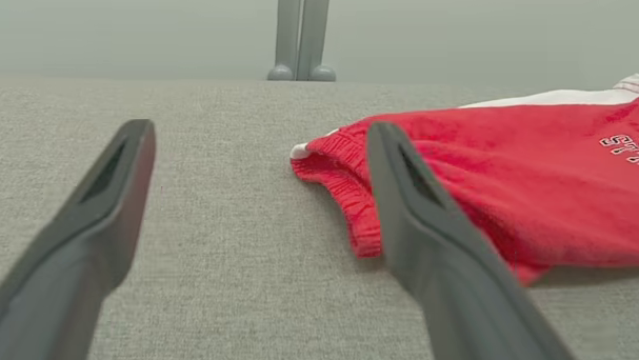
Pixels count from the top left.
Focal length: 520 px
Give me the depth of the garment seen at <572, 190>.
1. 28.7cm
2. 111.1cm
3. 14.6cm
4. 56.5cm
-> 1
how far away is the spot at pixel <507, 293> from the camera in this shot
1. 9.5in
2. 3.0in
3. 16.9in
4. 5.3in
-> 2
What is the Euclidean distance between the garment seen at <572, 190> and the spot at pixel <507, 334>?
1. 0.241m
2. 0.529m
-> 1
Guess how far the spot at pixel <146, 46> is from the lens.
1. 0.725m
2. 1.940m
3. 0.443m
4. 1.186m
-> 1
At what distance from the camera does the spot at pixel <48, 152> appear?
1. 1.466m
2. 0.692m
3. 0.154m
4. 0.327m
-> 4
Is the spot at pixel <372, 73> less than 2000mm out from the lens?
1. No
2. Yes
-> 2
